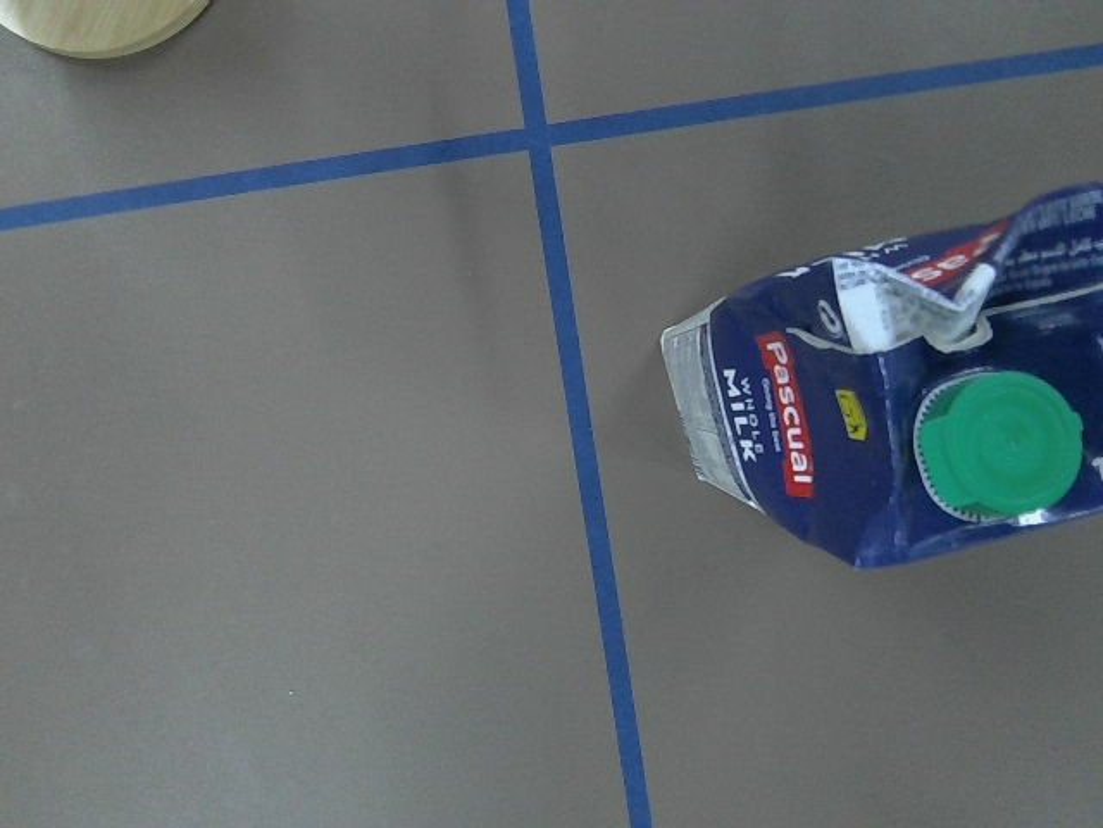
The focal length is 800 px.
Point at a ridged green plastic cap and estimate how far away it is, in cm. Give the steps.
Position in the image: (1002, 444)
Opposite edges: (985, 375), (1019, 512)
Apparent size = sqrt((1019 - 985)^2 + (512 - 375)^2) = 141 px
True size: about 3.0 cm
Depth = focal length * true size / apparent size = 800 * 3.0 / 141 = 17.0 cm
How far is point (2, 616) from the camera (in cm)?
36.7
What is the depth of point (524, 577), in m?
0.367
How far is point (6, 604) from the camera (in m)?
0.367
